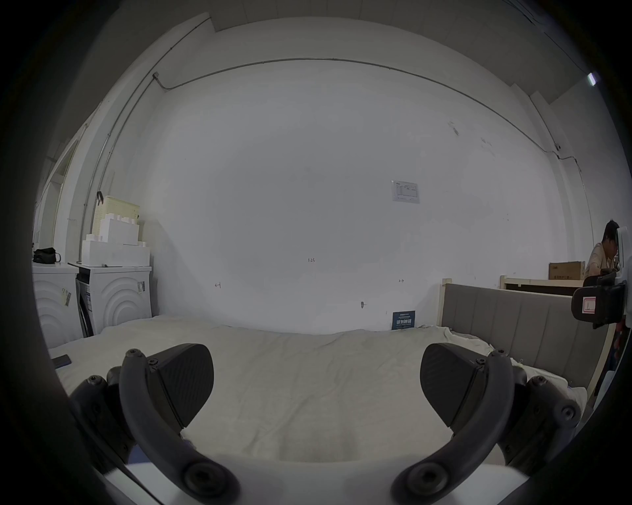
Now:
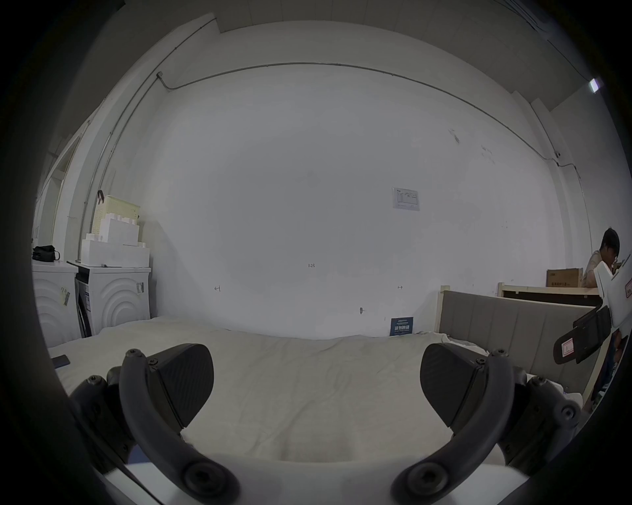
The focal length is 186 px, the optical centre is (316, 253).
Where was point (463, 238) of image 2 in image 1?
[464, 231]
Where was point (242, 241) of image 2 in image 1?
[241, 237]
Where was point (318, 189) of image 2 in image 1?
[316, 183]
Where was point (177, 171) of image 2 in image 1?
[176, 170]
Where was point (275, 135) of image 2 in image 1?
[273, 131]
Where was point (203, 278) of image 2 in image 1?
[203, 275]
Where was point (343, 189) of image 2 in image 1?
[342, 183]
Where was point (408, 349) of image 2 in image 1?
[410, 343]
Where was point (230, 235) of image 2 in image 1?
[229, 232]
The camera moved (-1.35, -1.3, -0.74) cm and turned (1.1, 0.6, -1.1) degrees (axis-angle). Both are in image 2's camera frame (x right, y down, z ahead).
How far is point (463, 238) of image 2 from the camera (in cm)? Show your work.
Match in image 1: (464, 231)
Lens distortion: too large to triangulate
Depth ≈ 123.6 cm
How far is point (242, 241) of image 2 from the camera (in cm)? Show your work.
Match in image 1: (241, 237)
Lens distortion: small
Corrected for the turn = (241, 237) rotated by (-1.1, -0.6, 1.1) degrees = (239, 239)
Shift in x = 239 - 242 = -3 px, too small to triangulate
Depth ≈ 120.0 cm
